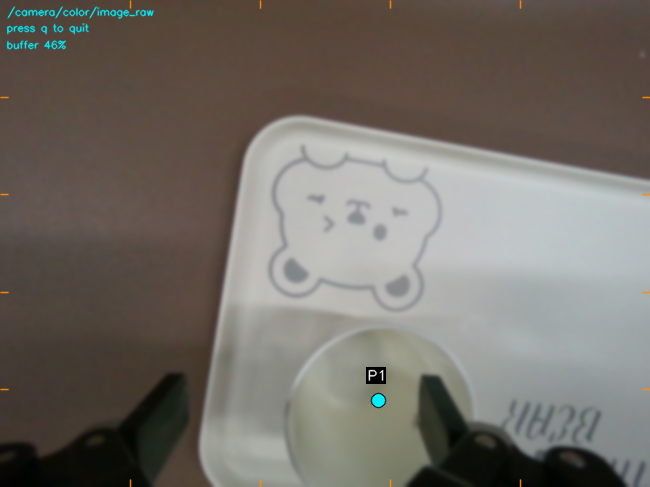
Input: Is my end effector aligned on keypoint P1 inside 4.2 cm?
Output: No.
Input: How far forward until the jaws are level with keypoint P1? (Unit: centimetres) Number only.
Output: 6.6
